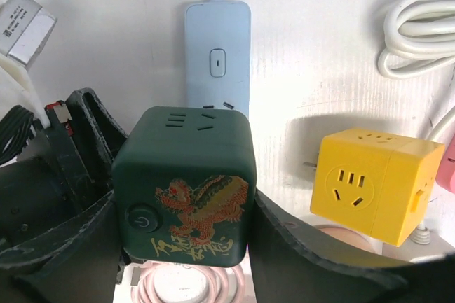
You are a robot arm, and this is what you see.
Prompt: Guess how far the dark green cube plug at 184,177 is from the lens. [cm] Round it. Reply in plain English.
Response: The dark green cube plug at 184,177 is at a depth of 11 cm.

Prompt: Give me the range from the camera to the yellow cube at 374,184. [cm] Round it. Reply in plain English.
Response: Seen from the camera, the yellow cube at 374,184 lies at a depth of 19 cm.

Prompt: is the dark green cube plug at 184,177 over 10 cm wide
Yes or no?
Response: No.

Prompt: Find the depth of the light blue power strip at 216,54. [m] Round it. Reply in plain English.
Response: In camera coordinates, the light blue power strip at 216,54 has a depth of 0.20 m.

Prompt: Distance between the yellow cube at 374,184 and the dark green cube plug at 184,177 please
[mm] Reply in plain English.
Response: Measured in 3D, the distance from the yellow cube at 374,184 to the dark green cube plug at 184,177 is 141 mm.

